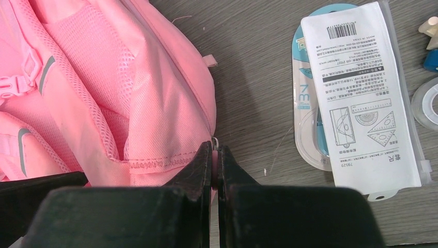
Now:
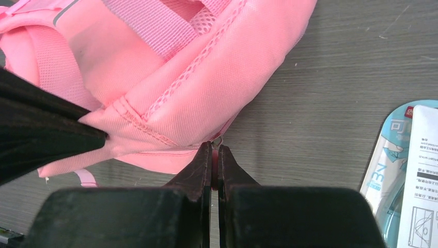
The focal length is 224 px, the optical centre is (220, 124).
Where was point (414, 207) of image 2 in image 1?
[330, 111]
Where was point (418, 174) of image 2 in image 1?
[324, 80]
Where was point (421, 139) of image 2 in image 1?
[316, 48]
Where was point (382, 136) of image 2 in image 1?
[295, 59]
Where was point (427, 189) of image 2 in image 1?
[336, 89]
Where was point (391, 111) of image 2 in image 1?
[294, 33]
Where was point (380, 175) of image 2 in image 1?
[305, 95]
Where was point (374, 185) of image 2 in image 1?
[304, 106]
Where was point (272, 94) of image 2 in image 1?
hidden
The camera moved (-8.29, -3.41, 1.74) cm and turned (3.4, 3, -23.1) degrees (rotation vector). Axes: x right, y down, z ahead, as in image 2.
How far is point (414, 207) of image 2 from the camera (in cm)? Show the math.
In image 1: (330, 111)
Lens distortion: small
Corrected for the turn = (330, 111) rotated by (-3.4, -3, 23.1) degrees = (310, 165)
Shift in x = 310 − 414 = -104 px
Pixels from centre = 310 − 220 = 90 px
Depth = (focal length × move right − pixels from centre × move ahead) ÷ shift = (224 × (-8.29) − 90 × 1.74) ÷ (-104) = (-1856.96 − 156.6) ÷ (-104) = -2013.56 ÷ (-104) = 19.4 cm
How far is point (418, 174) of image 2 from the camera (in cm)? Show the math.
In image 1: (324, 80)
Lens distortion: small
Corrected for the turn = (324, 80) rotated by (-3.4, -3, 23.1) degrees = (316, 135)
Shift in x = 316 − 418 = -102 px
Pixels from centre = 316 − 220 = 96 px
Depth = (focal length × move right − pixels from centre × move ahead) ÷ shift = (224 × (-8.29) − 96 × 1.74) ÷ (-102) = (-1856.96 − 167.04) ÷ (-102) = -2024 ÷ (-102) = 19.8 cm
